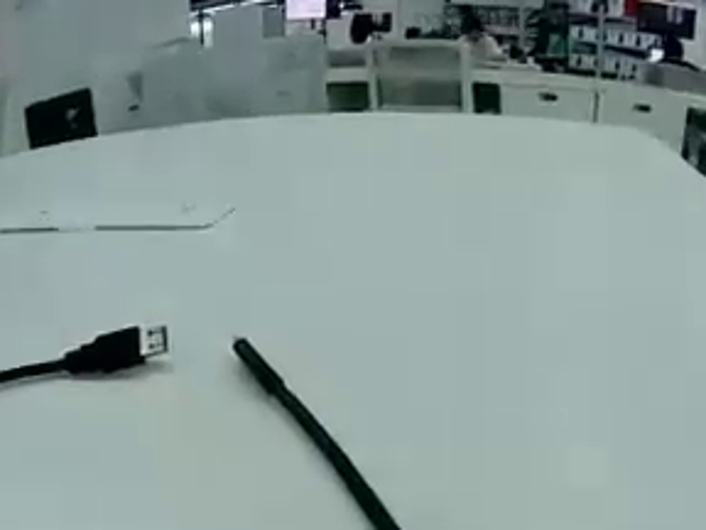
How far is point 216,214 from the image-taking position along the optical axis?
1.397ft

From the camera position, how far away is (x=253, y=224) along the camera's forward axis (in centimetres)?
39.7

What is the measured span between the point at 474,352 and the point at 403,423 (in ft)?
0.180

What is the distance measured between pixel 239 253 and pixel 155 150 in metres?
0.577

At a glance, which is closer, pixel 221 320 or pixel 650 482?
pixel 650 482

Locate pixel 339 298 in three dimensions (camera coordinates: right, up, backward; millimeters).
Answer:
(-7, -17, -271)

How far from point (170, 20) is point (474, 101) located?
2429mm

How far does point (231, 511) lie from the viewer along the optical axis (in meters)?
0.145

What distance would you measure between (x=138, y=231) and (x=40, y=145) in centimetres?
280.3

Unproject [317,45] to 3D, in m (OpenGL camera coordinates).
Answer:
(-0.091, 0.502, -1.105)

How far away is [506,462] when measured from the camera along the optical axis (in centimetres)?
15.5

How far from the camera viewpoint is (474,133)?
72.3 cm

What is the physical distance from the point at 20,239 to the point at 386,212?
1.218ft

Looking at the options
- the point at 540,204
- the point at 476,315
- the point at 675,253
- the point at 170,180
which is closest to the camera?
the point at 476,315

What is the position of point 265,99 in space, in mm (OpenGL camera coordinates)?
(-207, 386, -1151)

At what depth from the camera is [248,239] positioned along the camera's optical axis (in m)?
0.368

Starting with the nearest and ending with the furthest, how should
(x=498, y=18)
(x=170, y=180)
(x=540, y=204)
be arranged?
(x=540, y=204), (x=170, y=180), (x=498, y=18)

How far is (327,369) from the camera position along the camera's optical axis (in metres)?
0.212

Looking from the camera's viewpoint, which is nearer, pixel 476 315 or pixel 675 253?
pixel 476 315

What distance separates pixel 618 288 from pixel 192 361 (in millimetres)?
226

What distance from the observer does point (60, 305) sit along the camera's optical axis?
294 mm

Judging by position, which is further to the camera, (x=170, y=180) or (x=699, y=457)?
(x=170, y=180)

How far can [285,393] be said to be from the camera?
18.7cm
